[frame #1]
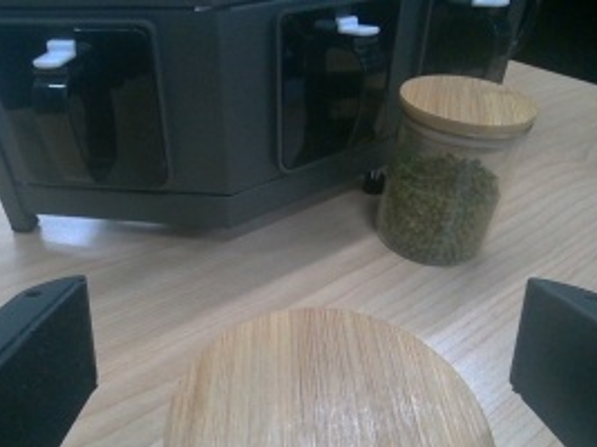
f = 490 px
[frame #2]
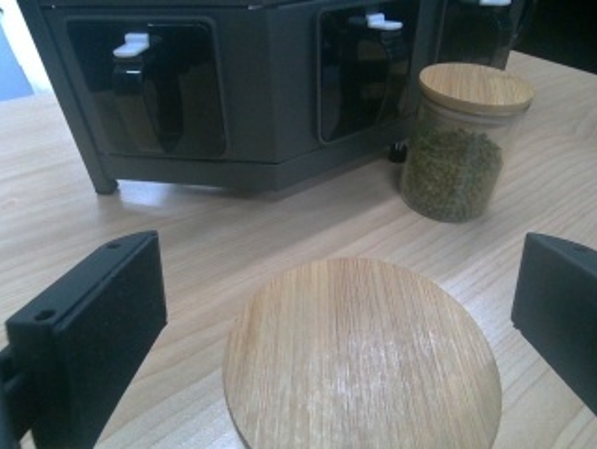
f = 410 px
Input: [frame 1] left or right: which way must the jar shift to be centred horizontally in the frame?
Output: Left
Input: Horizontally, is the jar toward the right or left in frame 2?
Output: Right
